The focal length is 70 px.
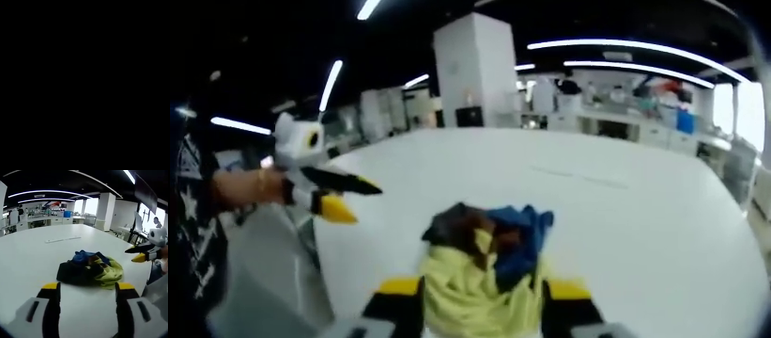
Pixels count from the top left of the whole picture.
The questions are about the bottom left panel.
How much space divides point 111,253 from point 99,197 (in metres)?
5.91

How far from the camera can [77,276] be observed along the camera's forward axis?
23.3cm

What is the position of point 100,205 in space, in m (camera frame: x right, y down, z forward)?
(1.024, -3.156, 3.943)

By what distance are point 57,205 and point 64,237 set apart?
700.0 centimetres

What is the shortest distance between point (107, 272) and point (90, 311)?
14.2 centimetres

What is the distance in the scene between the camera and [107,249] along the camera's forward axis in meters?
0.49

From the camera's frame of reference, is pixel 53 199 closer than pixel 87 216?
No

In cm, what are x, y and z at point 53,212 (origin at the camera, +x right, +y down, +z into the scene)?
(-247.0, -322.1, 477.0)

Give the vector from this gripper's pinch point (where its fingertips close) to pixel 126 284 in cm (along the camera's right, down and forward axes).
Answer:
(6.6, 0.4, -2.6)

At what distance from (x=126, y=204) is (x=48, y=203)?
6.40 m

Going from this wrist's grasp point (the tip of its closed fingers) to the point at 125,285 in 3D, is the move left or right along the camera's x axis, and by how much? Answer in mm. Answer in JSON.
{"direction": "right", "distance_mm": 64}

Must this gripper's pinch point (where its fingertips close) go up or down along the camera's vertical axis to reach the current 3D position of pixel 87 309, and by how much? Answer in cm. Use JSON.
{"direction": "down", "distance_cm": 10.4}

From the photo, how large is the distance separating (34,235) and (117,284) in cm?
72.7

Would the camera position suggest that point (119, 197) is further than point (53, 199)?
No

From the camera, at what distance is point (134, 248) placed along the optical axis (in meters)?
0.24

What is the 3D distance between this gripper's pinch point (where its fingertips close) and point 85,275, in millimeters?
111

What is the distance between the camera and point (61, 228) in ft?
2.76

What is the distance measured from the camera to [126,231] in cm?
192.1

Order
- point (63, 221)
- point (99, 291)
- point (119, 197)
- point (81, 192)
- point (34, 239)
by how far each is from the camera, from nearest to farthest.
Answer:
1. point (99, 291)
2. point (34, 239)
3. point (63, 221)
4. point (119, 197)
5. point (81, 192)

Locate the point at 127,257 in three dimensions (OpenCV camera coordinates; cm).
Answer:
(28.4, 2.6, 42.3)

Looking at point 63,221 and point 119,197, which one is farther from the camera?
point 119,197

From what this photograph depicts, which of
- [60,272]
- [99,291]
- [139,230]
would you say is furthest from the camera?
[139,230]

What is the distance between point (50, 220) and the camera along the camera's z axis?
2047 millimetres

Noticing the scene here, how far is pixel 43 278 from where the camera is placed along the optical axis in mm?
230

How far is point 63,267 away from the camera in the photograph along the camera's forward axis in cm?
25.4

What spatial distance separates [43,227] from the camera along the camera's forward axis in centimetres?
86.8

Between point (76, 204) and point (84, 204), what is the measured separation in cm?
122.7
